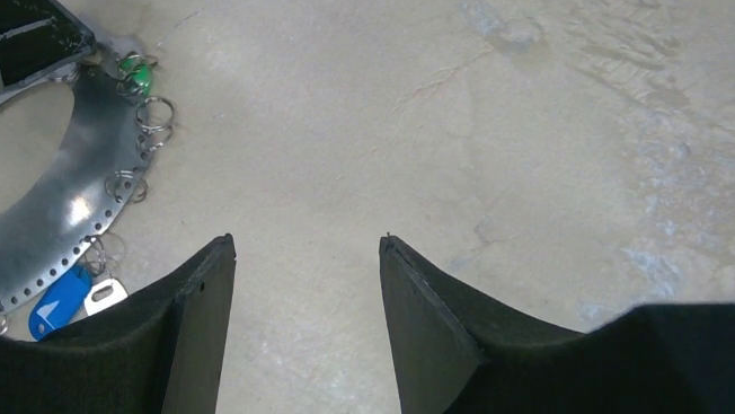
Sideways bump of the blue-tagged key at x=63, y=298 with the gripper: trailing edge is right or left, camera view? right
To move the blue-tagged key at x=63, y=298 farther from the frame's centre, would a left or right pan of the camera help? right
